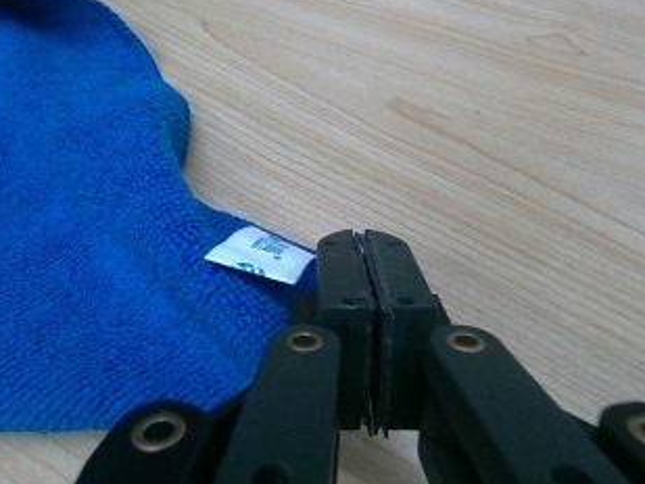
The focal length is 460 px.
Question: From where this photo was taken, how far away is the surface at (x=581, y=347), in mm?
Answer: About 116 mm.

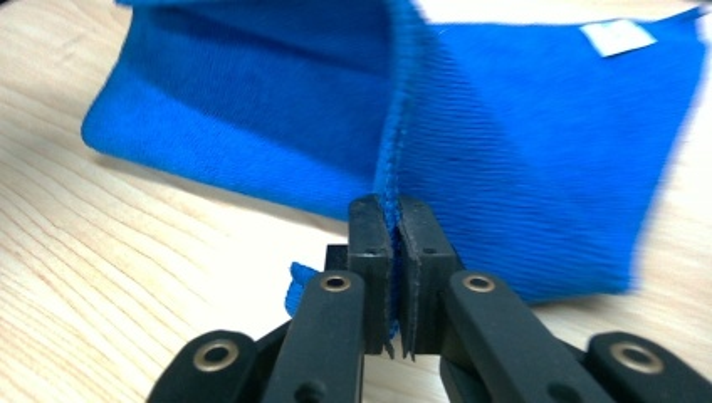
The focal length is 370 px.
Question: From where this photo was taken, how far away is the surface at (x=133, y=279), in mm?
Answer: About 151 mm.

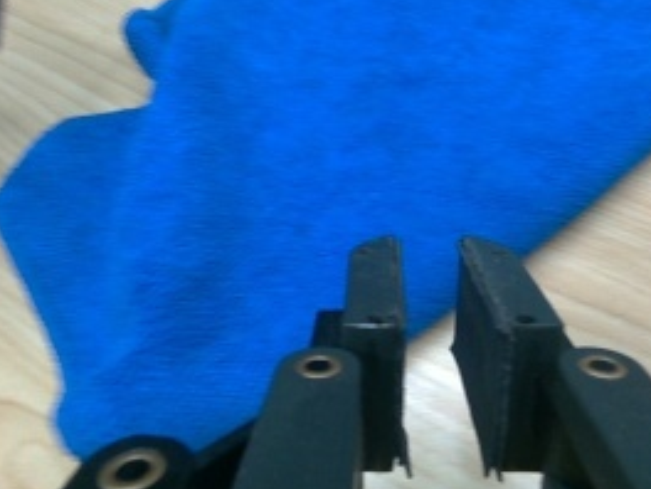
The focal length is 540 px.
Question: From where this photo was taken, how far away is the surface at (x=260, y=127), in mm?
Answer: About 211 mm.

